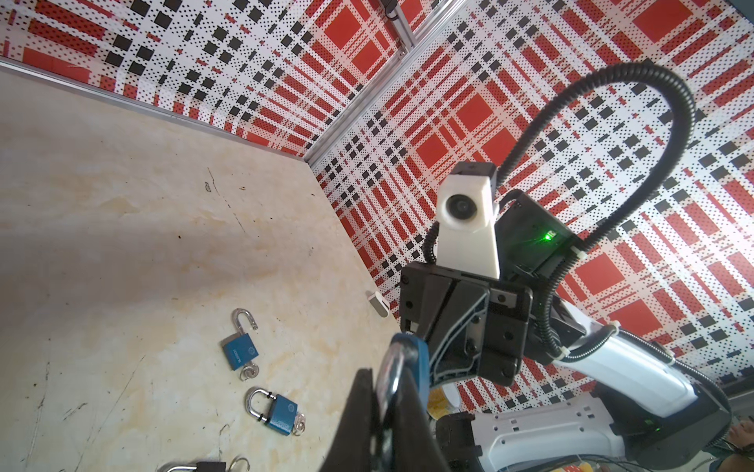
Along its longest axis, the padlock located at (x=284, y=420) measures 0.096m.
